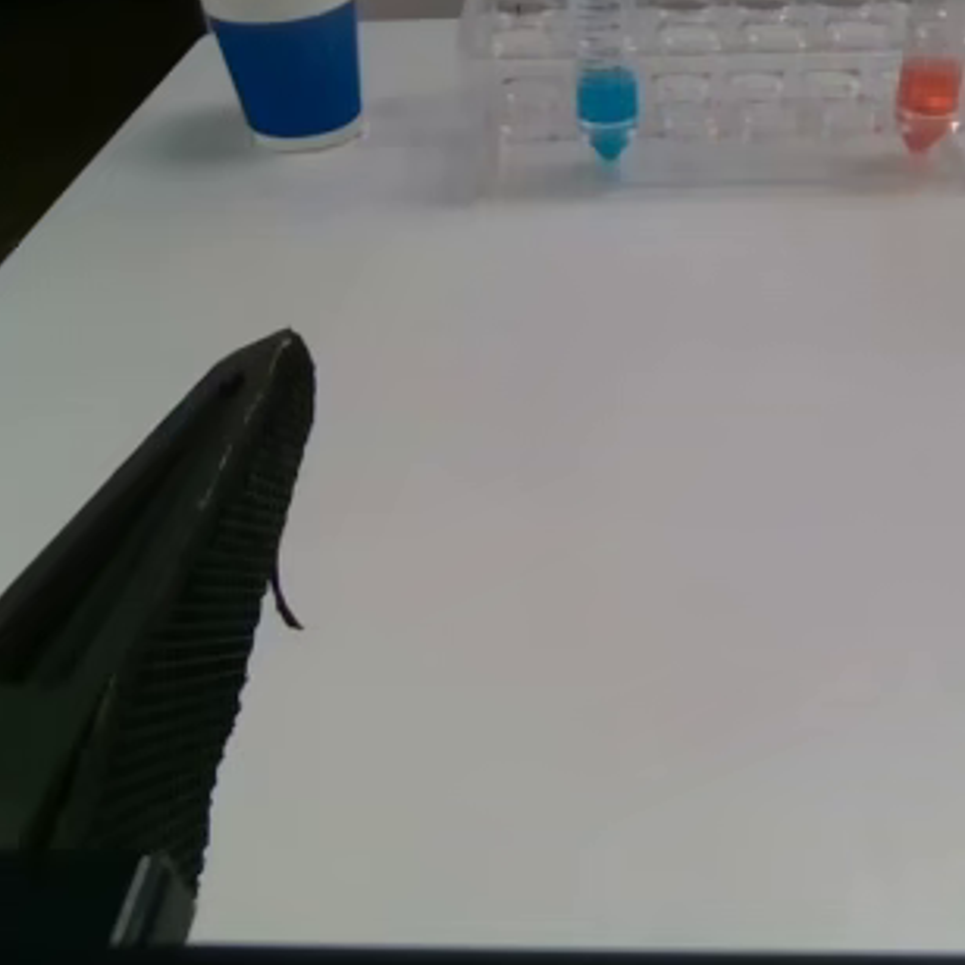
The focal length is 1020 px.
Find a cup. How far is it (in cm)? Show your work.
Position in the image: (302, 7)
Opposite edges: (216, 39), (354, 36)
Size in pixels = sqrt((354 - 216)**2 + (39 - 36)**2) = 138 px
Physical size ~ 6.4 cm
Depth = focal length * physical size / size in pixels = 1020 * 6.4 / 138 = 47.3 cm
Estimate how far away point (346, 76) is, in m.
0.50
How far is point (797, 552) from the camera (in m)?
0.30
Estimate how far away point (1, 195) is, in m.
2.12
